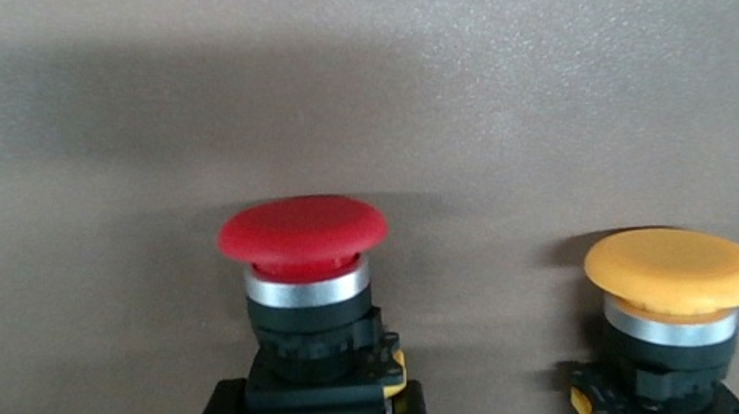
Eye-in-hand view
Query: Which side edge of the image does the red-capped button at (303, 240) fail to be nearer to than the yellow-orange-capped button at (691, 277), right or left?
A) left
B) right
Result: B) right
Query: Excluding the object nearer the right edge of the view, which one remains, the red-capped button at (303, 240) or the yellow-orange-capped button at (691, 277)?
A) the yellow-orange-capped button
B) the red-capped button
Result: B) the red-capped button
